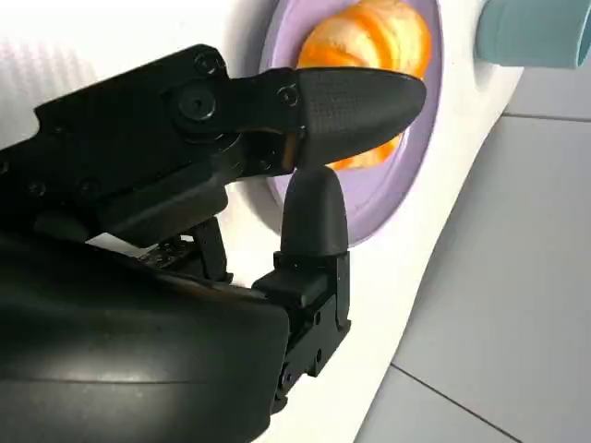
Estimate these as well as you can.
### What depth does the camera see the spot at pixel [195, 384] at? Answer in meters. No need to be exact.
0.06 meters

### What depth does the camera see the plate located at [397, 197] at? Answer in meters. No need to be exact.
0.31 meters

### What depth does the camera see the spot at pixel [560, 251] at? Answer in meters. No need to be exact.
0.42 meters

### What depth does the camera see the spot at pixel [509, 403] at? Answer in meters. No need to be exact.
0.41 meters

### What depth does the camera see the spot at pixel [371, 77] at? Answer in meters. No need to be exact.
0.09 meters

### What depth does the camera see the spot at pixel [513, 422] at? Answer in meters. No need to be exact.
0.40 meters

